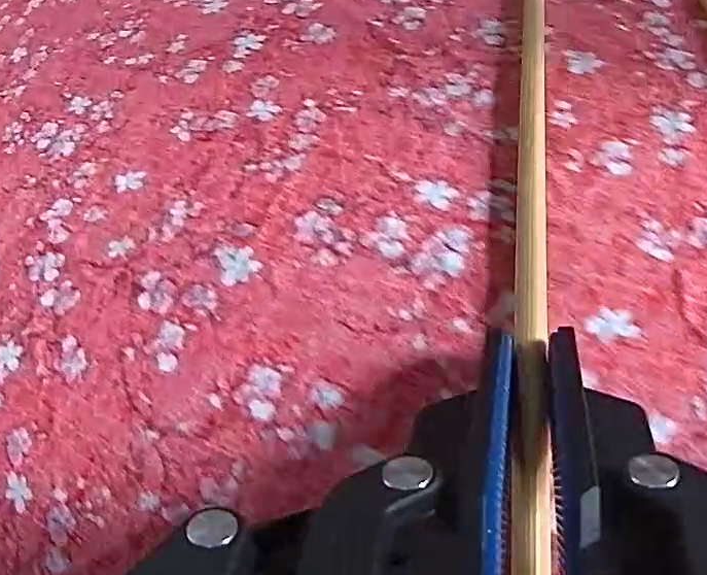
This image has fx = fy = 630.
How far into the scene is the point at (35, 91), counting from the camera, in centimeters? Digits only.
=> 22.9
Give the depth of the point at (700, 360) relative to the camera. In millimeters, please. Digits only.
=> 120
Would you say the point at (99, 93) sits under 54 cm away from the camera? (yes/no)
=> yes
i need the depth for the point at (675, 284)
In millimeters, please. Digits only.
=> 130
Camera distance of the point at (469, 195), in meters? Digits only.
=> 0.156
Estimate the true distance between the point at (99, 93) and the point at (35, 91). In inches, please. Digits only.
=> 1.5
